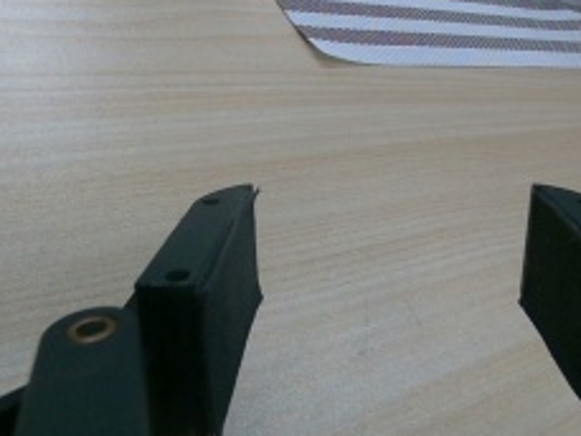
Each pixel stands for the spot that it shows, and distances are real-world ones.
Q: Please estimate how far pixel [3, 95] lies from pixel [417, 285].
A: About 12.6 centimetres.
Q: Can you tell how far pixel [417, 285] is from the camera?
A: About 15.6 centimetres.
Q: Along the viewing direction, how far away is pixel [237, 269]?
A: About 8.7 centimetres.
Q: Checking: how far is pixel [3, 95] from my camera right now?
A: About 15.7 centimetres.
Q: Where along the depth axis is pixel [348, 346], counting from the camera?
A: About 13.7 centimetres.
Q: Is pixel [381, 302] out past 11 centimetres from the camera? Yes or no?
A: Yes.
